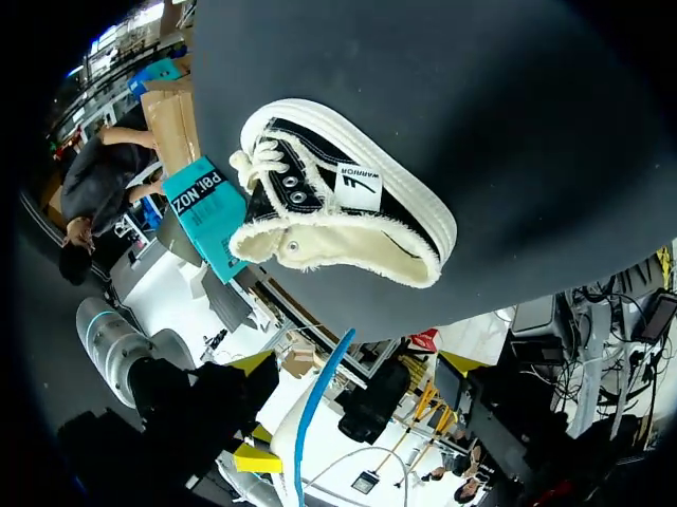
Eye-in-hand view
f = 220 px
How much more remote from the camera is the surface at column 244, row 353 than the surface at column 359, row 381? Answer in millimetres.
1443 mm

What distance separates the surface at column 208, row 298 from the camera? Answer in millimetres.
2860 mm

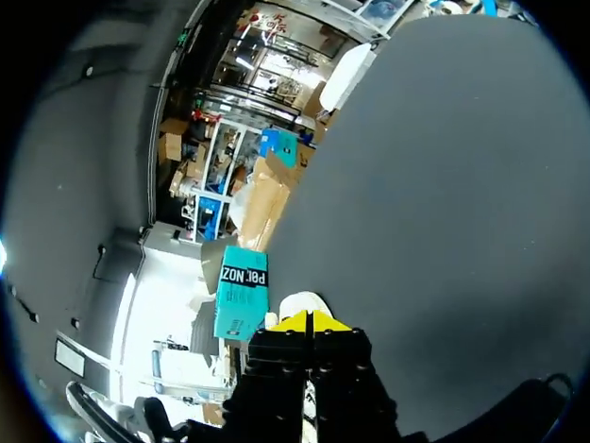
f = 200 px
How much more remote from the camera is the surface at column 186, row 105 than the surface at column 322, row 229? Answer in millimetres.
2044 mm

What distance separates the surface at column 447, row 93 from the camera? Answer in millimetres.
144 mm

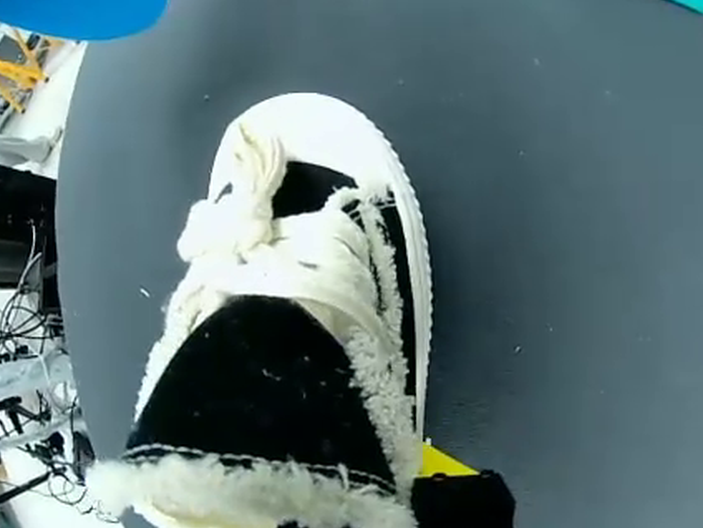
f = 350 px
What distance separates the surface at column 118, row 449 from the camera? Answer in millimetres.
198 mm

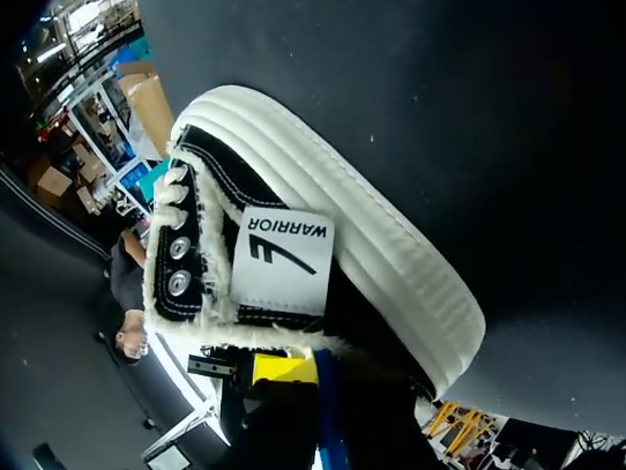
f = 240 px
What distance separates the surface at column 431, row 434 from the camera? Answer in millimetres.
1884 mm

